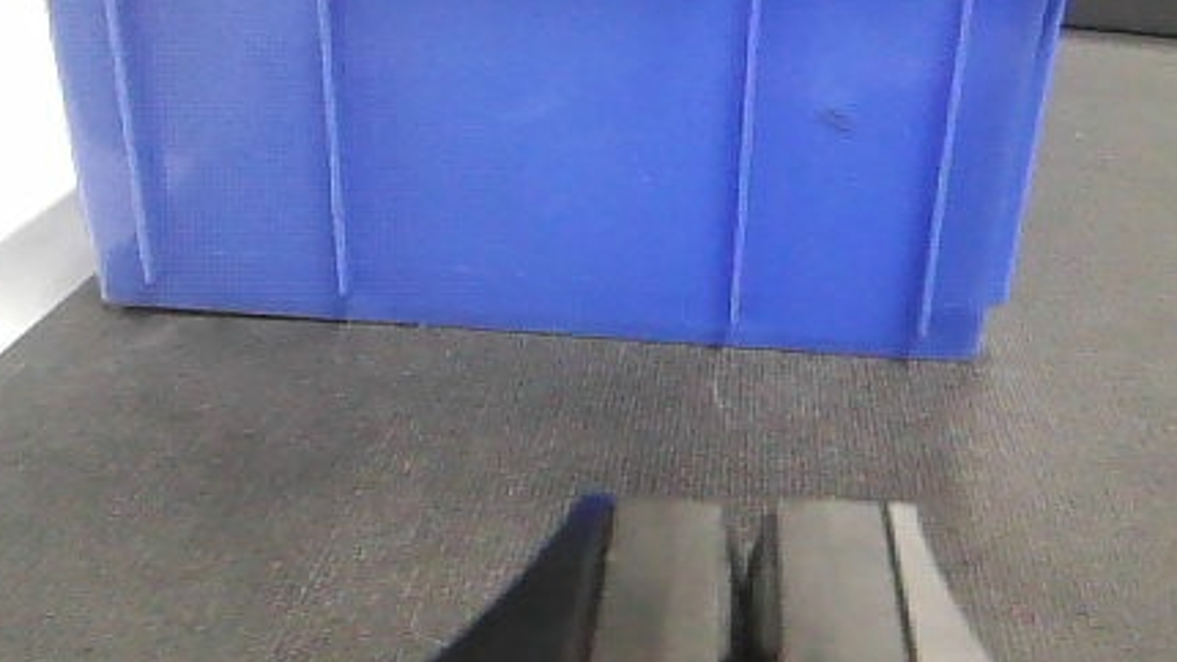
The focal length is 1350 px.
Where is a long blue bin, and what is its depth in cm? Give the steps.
Position in the image: (477, 36)
Endpoints: (53, 10), (1047, 75)
Size in the image = √((1047 − 53)² + (75 − 10)²) = 996 px
Actual size ≈ 32.0 cm
Depth = focal length × actual size ÷ size in the image = 1350 × 32.0 ÷ 996 = 43.4 cm
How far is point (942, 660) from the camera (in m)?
0.09
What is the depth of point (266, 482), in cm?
38.7
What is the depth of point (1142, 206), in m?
0.67
